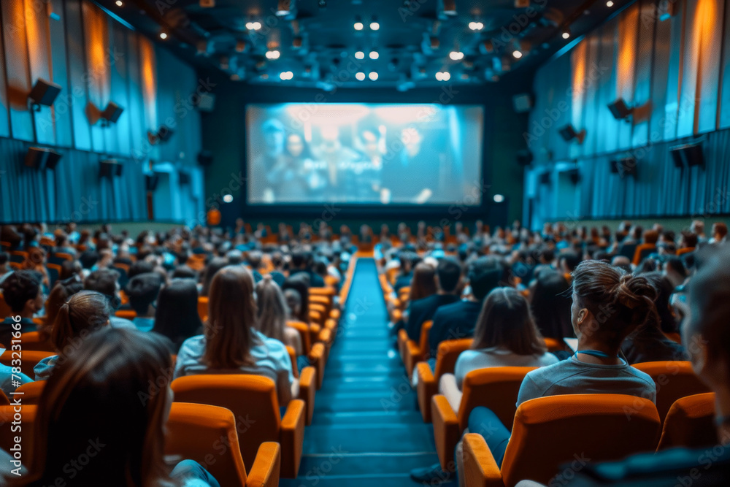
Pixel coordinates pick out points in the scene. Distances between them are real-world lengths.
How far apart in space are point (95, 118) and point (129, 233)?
321cm

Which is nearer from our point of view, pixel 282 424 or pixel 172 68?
pixel 282 424

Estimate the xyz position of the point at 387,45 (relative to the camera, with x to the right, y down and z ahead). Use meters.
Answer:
(0.63, -5.44, 12.25)

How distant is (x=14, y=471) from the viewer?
92 cm

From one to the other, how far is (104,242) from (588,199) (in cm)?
1178

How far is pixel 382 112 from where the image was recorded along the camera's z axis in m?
16.1

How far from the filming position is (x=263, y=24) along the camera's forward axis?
10641 mm

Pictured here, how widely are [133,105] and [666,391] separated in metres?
13.0

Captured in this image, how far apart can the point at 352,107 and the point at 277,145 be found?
306 centimetres

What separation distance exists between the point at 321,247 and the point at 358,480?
7183mm

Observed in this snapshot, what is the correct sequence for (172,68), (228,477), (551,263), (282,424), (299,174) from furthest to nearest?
(299,174) → (172,68) → (551,263) → (282,424) → (228,477)

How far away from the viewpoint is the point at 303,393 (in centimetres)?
267

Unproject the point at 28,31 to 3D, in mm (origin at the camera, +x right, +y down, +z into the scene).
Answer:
(-6243, -3923, 8258)

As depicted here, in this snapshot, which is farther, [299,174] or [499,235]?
[299,174]

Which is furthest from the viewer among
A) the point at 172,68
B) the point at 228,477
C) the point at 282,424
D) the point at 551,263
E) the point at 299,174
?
the point at 299,174

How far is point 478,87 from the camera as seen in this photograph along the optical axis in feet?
55.2

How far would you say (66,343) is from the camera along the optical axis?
5.66ft

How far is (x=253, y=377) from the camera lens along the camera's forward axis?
173cm

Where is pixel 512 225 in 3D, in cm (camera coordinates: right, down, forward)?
(566, -67, 1706)

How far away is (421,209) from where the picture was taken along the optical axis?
1675cm

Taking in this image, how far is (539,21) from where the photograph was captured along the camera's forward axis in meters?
10.4

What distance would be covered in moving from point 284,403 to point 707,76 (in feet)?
30.5

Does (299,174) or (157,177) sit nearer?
(157,177)
